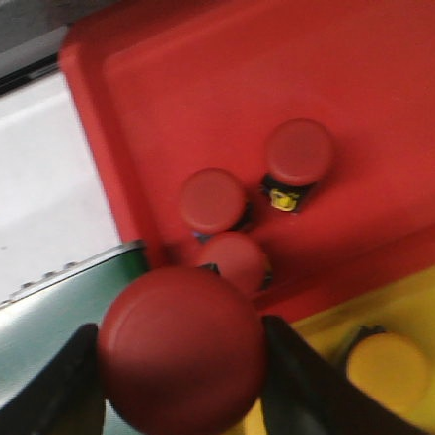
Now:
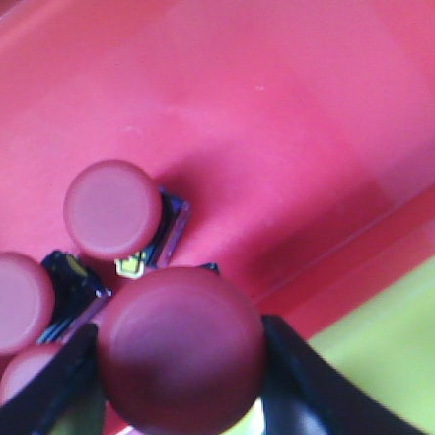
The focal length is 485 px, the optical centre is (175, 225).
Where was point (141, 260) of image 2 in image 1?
[294, 199]
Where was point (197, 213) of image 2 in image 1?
[328, 181]
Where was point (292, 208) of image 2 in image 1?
[404, 190]
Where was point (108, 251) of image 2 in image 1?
[291, 178]
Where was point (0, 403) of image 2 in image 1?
[199, 264]
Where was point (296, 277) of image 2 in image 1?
[398, 241]
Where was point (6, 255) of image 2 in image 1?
[218, 169]
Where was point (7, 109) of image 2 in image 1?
[194, 79]
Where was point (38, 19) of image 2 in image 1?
[231, 16]
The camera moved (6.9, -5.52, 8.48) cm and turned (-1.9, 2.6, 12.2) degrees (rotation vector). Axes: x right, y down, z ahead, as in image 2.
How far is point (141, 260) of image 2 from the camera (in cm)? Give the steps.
In image 1: (294, 199)
Lens distortion: small
Corrected for the turn = (294, 199) rotated by (1.9, -2.6, -12.2) degrees = (262, 161)
Shift in x = 262 - 141 = 121 px
Pixels from centre = 262 - 175 = 87 px
Depth = (focal length · move right - pixels from centre · move ahead) / shift = (485 · 6.9 - 87 · 8.48) / 121 = (3346.5 - 737.76) / 121 = 2608.74 / 121 = 21.6 cm
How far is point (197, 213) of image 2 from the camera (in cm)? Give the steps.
In image 1: (328, 181)
Lens distortion: small
Corrected for the turn = (328, 181) rotated by (1.9, -2.6, -12.2) degrees = (291, 137)
Shift in x = 291 - 197 = 94 px
Pixels from centre = 291 - 175 = 116 px
Depth = (focal length · move right - pixels from centre · move ahead) / shift = (485 · 6.9 - 116 · 8.48) / 94 = (3346.5 - 983.68) / 94 = 2362.82 / 94 = 25.1 cm
